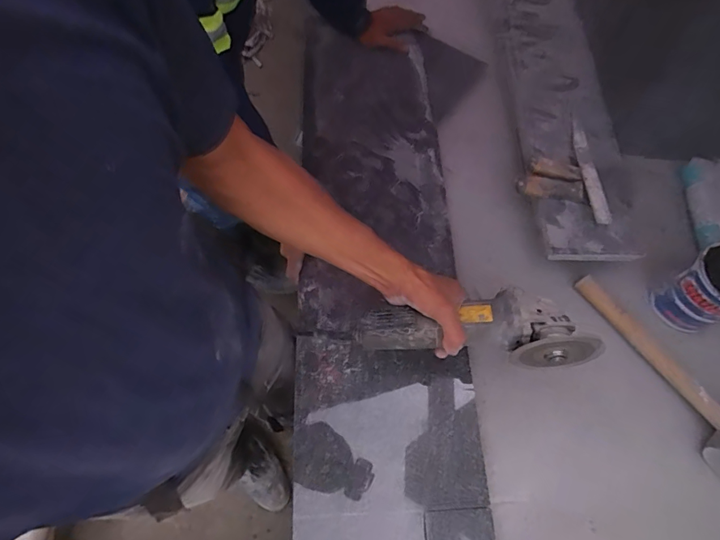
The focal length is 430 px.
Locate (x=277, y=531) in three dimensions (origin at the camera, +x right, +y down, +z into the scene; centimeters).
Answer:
(-23.8, 76.2, 128.8)

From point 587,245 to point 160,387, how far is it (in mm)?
621

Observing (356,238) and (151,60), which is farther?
(356,238)

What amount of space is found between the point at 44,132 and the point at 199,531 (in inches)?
54.25

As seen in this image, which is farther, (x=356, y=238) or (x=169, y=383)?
(x=356, y=238)

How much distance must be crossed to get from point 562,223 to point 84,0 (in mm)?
678

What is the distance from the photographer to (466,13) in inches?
39.37

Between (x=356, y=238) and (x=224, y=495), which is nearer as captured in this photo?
(x=356, y=238)

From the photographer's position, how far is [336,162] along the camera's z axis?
0.826m

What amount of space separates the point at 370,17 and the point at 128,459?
97.4 cm

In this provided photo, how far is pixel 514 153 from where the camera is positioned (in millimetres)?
790

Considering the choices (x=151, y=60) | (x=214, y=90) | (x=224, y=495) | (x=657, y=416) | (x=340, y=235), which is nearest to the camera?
(x=151, y=60)

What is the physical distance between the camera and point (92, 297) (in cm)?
22.9

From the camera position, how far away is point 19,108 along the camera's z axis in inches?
6.63

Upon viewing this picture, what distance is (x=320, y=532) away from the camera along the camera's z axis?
0.560 meters

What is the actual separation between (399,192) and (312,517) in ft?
1.734

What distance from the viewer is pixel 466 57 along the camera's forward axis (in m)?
0.953

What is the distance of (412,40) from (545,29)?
0.935 ft

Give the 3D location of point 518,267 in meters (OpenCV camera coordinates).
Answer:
(0.281, -0.006, 0.759)

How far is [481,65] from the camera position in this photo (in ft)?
3.080

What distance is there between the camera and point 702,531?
56.9 centimetres

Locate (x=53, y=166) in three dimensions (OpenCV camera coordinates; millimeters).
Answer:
(-129, -44, 186)

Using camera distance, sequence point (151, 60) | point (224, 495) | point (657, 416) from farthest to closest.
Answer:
point (224, 495) → point (657, 416) → point (151, 60)
